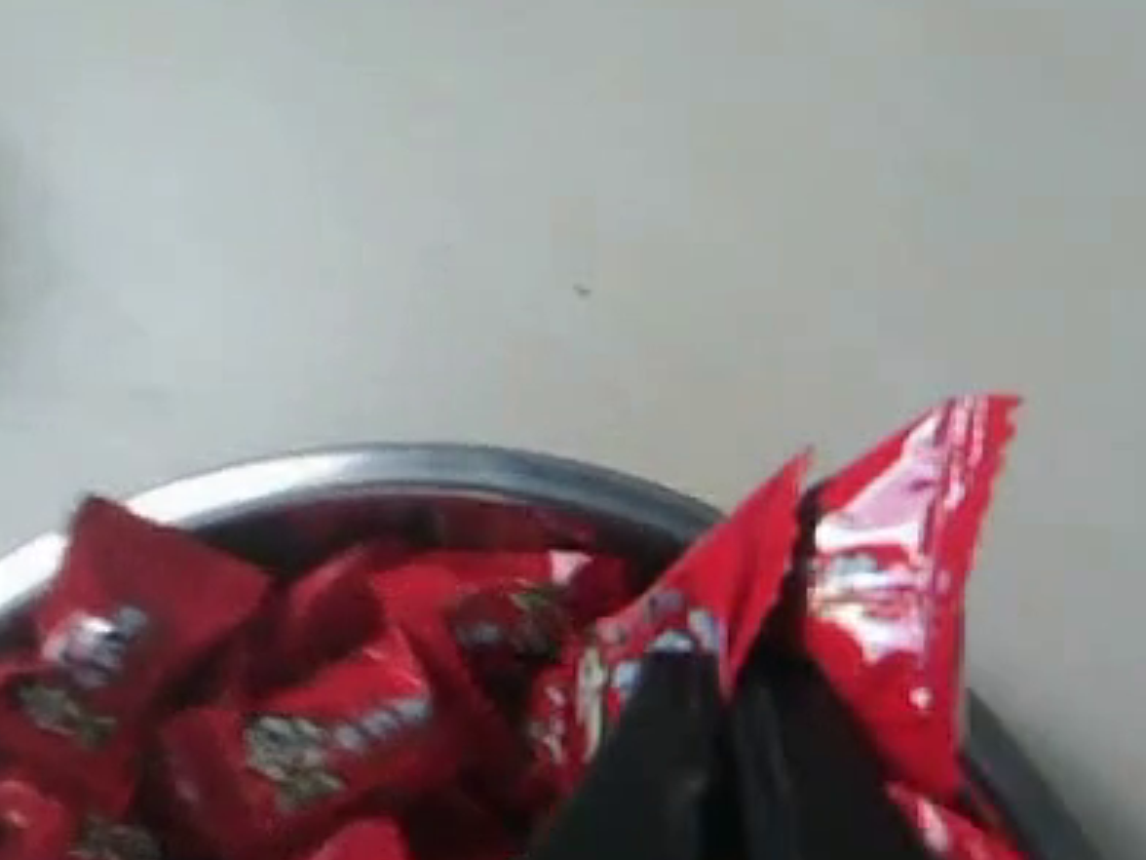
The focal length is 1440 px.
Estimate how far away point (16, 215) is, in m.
0.288
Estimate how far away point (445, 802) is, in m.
0.229
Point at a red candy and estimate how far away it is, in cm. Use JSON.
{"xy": [141, 604], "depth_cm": 22.0}
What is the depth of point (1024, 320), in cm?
26.7
